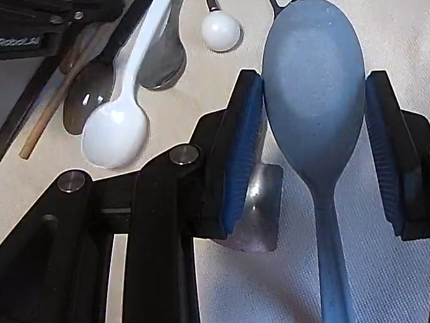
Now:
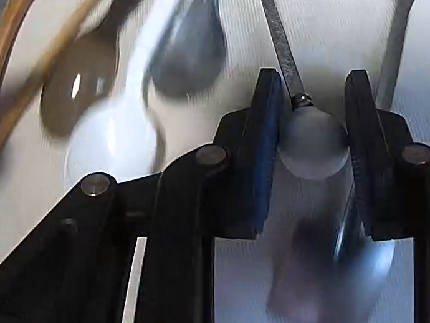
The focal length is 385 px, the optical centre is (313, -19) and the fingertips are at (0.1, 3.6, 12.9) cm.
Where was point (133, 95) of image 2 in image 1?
[127, 98]
